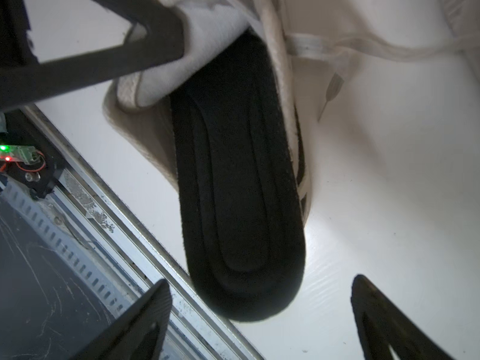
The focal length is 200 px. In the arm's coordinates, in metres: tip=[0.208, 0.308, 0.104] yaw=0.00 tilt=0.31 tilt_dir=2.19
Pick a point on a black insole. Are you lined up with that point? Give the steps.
Black insole: pixel (243, 230)
Going straight down, the gripper lands at: (275, 212)
Gap right in the image ≈ -0.008 m
Gap up in the image ≈ 0.026 m (as if seen from straight overhead; perspective puts the point's pixel below the landing spot)
Image right, in the arm's axes = (cos(yaw), sin(yaw)) = (cos(0.00), sin(0.00)) = (1.000, 0.000)
Image up, in the arm's axes = (-sin(yaw), cos(yaw)) = (0.000, 1.000)
Move = gap right × image right + gap up × image up = -0.008 × (1.000, 0.000) + 0.026 × (0.000, 1.000) = (-0.008, 0.026) m
Goal = tip + move = (0.208, 0.308) + (-0.008, 0.026) = (0.200, 0.334) m
Distance to move = √((-0.008)² + 0.026²) = 0.027 m
Lined up (within 0.02 m)? 0.027 ≥ 0.02, so no
